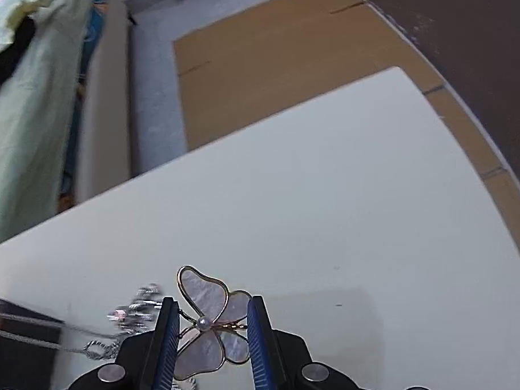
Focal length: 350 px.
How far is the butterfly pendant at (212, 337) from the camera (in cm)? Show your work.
Real size ≈ 3.6 cm
Opposite edges: (211, 372), (214, 278)
Apparent size = √((214 - 211)² + (372 - 278)²) = 94 px
Depth = focal length × real size / apparent size = 350 × 3.6 / 94 = 13.4 cm
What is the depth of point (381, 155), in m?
0.21
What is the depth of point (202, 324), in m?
0.13
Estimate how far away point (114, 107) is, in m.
0.87
